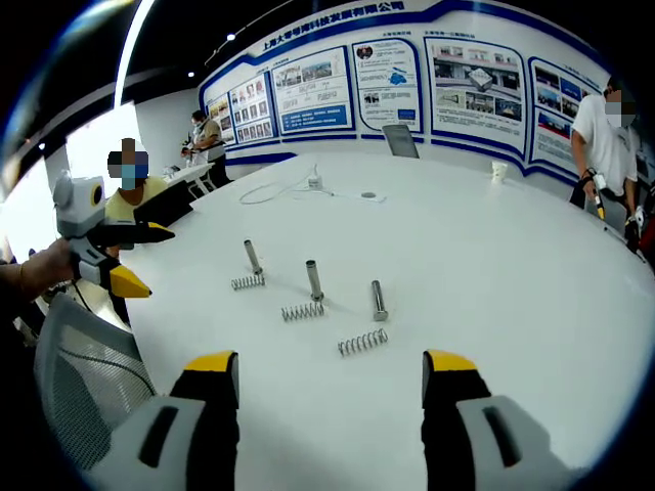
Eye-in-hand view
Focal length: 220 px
true distance point (x=236, y=157) to point (x=224, y=198): 357.5 centimeters.
point (x=236, y=157) or point (x=336, y=174) in front: Point (x=336, y=174).
estimated depth of point (x=224, y=198): 69.8 centimeters.
